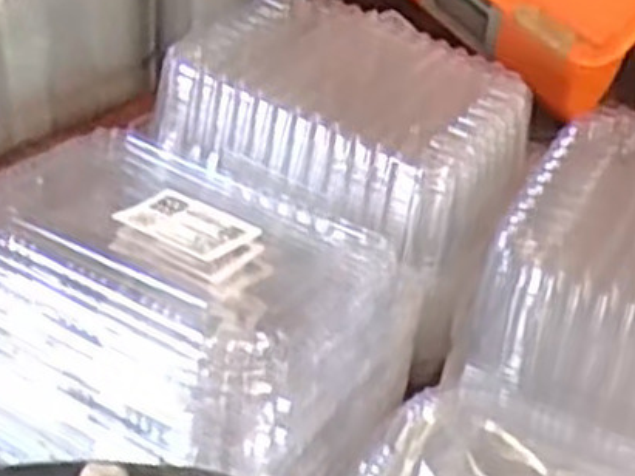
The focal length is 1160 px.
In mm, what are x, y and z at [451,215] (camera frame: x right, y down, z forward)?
(70, -12, 601)

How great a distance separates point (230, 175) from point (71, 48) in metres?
0.217

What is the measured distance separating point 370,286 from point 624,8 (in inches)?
11.99

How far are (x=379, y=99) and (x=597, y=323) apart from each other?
191 mm

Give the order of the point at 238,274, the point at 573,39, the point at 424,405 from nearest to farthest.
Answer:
the point at 424,405, the point at 238,274, the point at 573,39

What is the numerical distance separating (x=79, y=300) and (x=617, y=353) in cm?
23.7

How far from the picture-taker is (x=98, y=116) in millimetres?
847

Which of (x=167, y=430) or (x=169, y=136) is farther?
(x=169, y=136)

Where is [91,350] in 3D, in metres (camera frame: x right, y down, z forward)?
(-0.099, 0.049, 0.505)

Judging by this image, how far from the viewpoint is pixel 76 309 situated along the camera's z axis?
1.643 ft

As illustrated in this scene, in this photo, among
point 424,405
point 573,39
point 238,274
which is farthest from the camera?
point 573,39

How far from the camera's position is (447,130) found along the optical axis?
618 mm

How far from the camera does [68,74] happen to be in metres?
0.812

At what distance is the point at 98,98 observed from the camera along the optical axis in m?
0.841

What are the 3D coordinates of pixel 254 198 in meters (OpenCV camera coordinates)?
(-0.035, -0.022, 0.641)

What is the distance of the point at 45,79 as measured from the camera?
2.620ft

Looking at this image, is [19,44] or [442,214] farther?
[19,44]

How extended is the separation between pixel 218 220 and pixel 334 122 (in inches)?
3.51

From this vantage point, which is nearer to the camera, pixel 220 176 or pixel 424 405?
pixel 424 405

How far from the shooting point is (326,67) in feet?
2.165

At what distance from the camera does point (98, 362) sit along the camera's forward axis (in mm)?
506

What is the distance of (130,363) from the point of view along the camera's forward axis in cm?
50.4

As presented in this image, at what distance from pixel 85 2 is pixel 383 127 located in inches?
11.18
